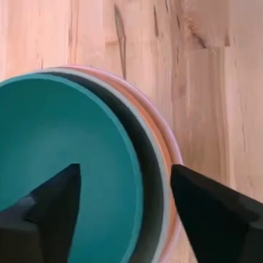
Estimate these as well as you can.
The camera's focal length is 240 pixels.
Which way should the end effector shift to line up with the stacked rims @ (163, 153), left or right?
Right.
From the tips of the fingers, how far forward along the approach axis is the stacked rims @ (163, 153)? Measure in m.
Around 0.032 m.
